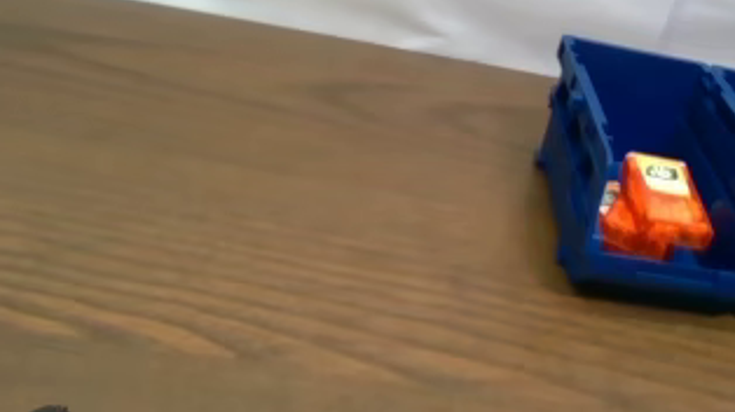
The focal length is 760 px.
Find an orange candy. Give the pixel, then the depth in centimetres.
(658, 204), 39 centimetres
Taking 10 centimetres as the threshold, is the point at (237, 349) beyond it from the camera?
Yes.
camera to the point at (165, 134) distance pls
46 centimetres.
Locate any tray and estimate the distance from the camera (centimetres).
(684, 279), 37 centimetres
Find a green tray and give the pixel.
There isn't a green tray in this view.
